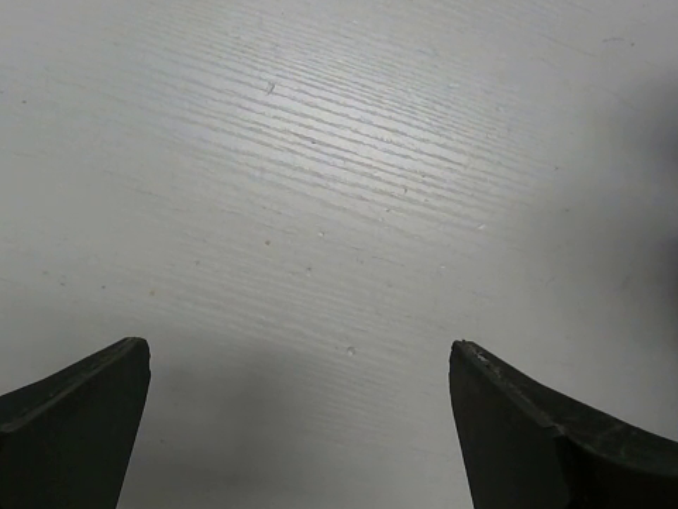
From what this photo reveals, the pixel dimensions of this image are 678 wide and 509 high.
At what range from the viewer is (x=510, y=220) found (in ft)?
0.881

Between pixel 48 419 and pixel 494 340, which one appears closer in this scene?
pixel 48 419

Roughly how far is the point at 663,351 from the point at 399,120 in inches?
7.03

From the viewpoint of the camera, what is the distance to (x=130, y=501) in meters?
0.246

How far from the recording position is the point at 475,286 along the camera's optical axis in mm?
267

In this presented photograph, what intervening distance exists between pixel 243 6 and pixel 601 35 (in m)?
0.168

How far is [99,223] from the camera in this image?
23.9cm

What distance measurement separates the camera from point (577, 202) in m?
0.273

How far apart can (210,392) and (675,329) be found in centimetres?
23.5

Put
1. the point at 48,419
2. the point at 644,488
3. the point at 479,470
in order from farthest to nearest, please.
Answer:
the point at 479,470
the point at 48,419
the point at 644,488

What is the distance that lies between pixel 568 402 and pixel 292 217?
0.171 meters

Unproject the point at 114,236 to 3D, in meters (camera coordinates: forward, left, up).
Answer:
(0.240, 0.099, 0.008)

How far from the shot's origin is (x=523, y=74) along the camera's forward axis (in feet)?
0.874

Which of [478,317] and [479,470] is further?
[478,317]

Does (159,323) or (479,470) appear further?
(159,323)

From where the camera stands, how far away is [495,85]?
0.264m

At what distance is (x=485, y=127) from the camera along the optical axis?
26.5 cm

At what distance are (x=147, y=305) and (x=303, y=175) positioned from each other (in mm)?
91

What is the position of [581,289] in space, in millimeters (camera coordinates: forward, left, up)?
(276, -119, -18)

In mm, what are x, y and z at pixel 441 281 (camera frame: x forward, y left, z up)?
(264, -49, -13)

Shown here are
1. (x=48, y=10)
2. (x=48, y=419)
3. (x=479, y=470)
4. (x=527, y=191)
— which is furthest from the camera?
(x=527, y=191)

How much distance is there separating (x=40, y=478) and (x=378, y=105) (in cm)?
21.0

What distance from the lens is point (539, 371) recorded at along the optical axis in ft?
0.899
